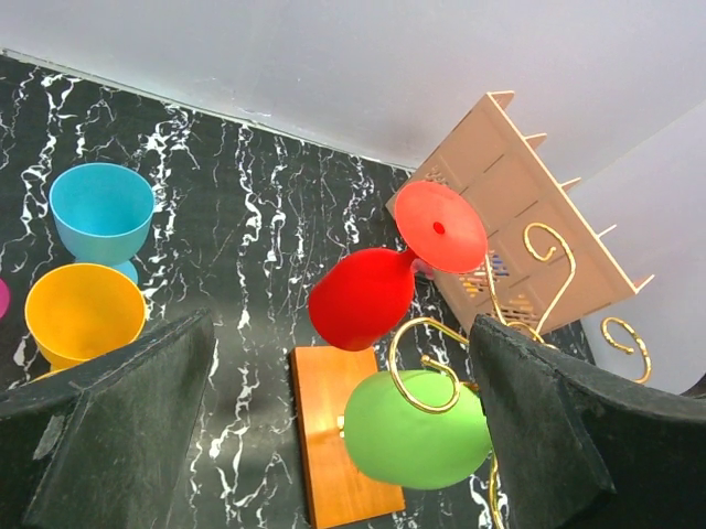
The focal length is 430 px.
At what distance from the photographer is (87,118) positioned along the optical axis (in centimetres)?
60.1

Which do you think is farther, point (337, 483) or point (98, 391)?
point (337, 483)

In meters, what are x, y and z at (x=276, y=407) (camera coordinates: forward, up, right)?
(0.534, -0.173, -0.085)

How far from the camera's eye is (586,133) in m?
0.88

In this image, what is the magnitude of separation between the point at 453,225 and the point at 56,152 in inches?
21.00

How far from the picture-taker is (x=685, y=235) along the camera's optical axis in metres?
0.80

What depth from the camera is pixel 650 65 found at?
0.75 metres

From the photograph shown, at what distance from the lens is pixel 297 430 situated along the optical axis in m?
0.53

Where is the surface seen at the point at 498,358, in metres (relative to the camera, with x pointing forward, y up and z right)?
(0.120, -0.025, 0.043)

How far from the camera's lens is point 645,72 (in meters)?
0.76

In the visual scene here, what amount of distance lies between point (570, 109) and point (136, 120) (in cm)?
76.7

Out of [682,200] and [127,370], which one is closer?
[127,370]

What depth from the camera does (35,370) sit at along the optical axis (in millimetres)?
439

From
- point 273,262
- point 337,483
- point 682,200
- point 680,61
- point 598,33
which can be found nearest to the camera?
point 337,483

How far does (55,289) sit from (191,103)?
1.478 ft

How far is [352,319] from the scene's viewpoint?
366 millimetres

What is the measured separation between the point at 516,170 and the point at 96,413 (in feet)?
1.97

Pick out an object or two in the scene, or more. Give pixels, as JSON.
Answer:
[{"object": "red glass", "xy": [363, 299]}]
